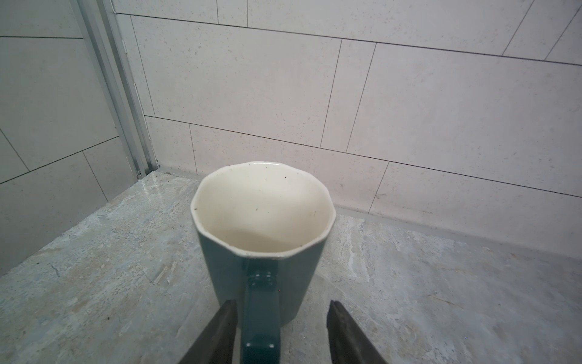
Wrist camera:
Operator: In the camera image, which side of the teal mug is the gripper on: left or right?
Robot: right
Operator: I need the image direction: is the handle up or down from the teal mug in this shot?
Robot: down
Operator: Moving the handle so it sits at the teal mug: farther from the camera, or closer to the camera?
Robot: farther
